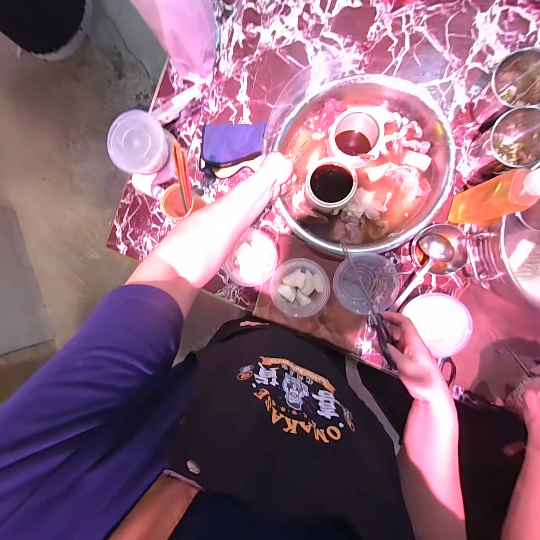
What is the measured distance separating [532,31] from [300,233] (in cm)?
70.5

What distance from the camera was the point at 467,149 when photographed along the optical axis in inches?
21.77

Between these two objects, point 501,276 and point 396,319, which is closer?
point 396,319

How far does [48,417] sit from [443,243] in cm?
65.9

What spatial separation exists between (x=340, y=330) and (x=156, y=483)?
513 millimetres

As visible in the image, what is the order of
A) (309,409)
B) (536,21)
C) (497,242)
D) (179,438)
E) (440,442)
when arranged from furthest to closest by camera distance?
(536,21) → (497,242) → (440,442) → (309,409) → (179,438)

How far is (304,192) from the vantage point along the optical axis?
617 millimetres

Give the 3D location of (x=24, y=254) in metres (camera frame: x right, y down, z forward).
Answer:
(-1.780, -0.112, 1.670)

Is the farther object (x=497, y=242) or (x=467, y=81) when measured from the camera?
(x=467, y=81)

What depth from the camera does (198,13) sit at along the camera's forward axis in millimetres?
492

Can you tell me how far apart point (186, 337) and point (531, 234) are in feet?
5.013

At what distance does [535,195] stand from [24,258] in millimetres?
2562

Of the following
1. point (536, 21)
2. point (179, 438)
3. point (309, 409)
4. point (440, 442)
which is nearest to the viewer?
point (179, 438)

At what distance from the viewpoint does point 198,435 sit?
20.3 centimetres

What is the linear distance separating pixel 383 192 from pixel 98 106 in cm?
197.6

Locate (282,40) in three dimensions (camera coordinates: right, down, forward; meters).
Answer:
(0.033, -0.605, 0.607)

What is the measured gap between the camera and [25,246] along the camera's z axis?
1.655 m

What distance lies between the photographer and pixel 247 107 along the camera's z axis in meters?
0.622

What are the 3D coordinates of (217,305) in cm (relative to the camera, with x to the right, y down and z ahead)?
(-34.7, 23.6, 152.0)

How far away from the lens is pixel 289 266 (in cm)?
60.2

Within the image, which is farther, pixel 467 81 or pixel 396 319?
pixel 467 81

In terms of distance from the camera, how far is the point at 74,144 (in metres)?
1.621

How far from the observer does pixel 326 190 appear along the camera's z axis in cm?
59.3
